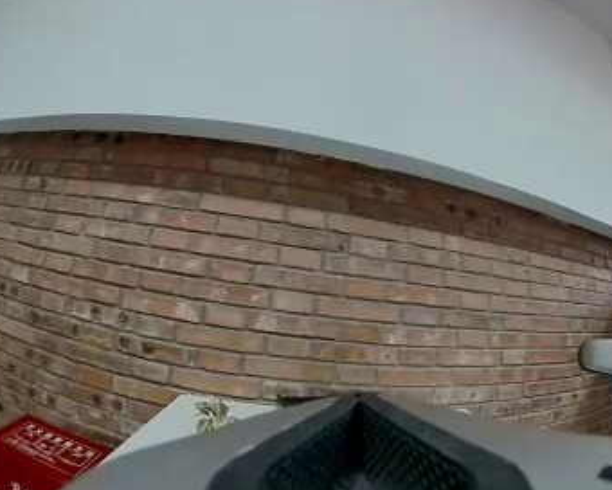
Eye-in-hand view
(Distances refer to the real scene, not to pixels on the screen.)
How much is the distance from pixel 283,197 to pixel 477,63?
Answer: 83.2 centimeters
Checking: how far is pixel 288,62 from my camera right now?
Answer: 68.5 centimeters
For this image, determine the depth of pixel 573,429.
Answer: 63.1 centimeters
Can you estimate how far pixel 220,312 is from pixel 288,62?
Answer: 69.9 centimeters
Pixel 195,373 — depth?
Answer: 65.2 centimeters
